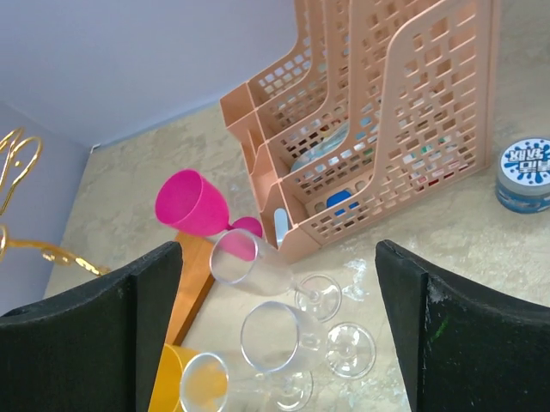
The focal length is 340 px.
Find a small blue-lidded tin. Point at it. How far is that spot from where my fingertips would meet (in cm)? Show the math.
Where the fingertips would meet: pixel (278, 246), depth ~ 15.0 cm
Small blue-lidded tin: pixel (524, 175), depth ~ 35.4 cm
Ahead = object depth - fingertip depth = 35.4 - 15.0 = 20.4 cm
Right of the fingertips ~ 26.0 cm
Down from the fingertips ~ -5.3 cm
Total distance = sqrt(ahead**2 + right**2 + down**2) = sqrt(20.4**2 + 26.0**2 + (-5.3)**2) = 33.5 cm
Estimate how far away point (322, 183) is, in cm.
51.6
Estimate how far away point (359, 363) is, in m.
0.422
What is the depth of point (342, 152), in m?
0.467
